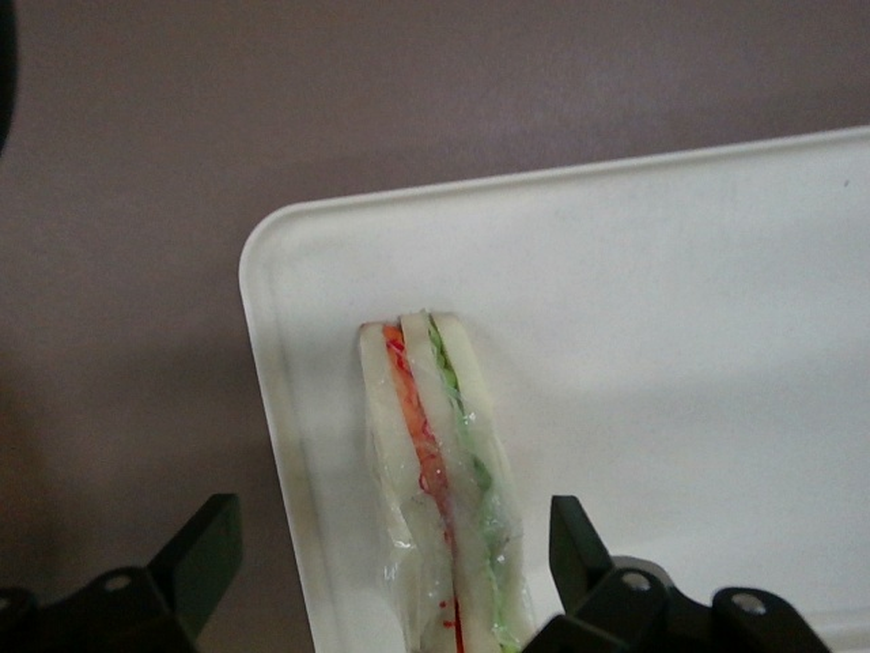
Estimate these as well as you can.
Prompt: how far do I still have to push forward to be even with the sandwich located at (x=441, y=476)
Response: 1.3 inches

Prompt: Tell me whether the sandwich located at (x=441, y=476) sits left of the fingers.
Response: no

